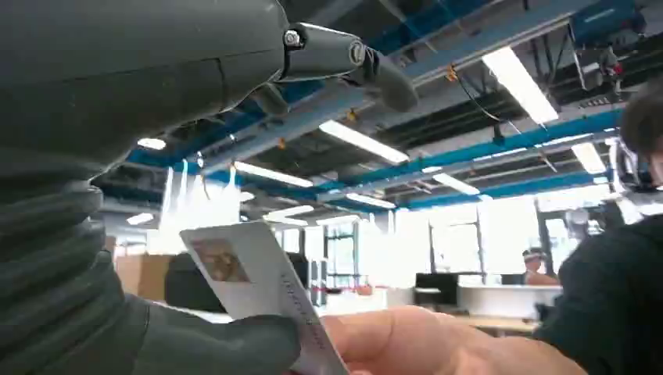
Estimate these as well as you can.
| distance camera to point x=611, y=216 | 144.5 centimeters |
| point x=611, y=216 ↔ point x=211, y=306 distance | 166.0 centimeters |
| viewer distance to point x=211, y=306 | 58.0 centimeters |
